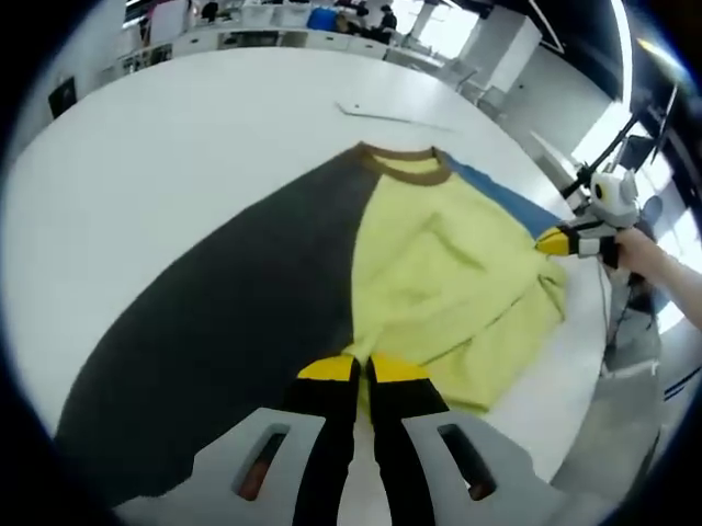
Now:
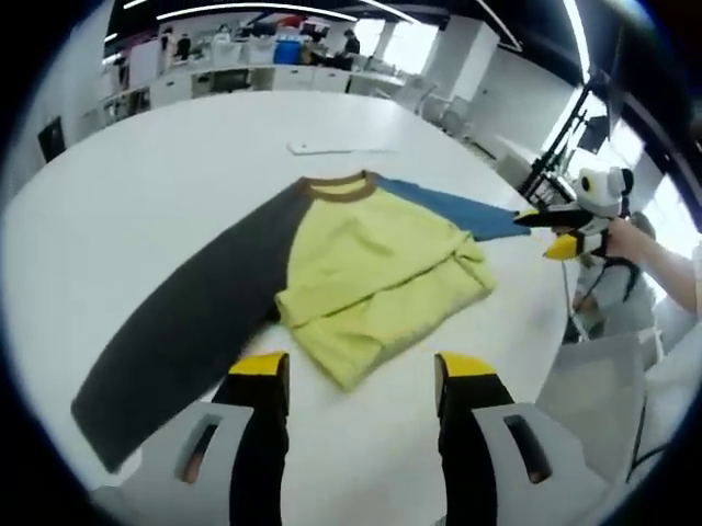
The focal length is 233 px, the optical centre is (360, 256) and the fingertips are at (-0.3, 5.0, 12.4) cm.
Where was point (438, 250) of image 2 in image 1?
[525, 266]
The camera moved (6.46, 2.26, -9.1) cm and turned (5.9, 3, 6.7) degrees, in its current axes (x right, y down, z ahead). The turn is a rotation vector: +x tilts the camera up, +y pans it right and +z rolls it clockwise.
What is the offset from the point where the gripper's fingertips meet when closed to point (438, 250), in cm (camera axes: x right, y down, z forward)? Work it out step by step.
Match in image 1: (525, 266)
Lens distortion: too large to triangulate
Depth by eye ~ 31.4 cm
Right of the camera ~ 10.9 cm
Down from the camera ~ -0.9 cm
From the fingertips = (right, down, depth) - fingertips = (10.9, -0.9, 31.4) - (-0.3, 5.0, 12.4) = (11.2, -5.9, 19.0) cm
Between the fingers? no
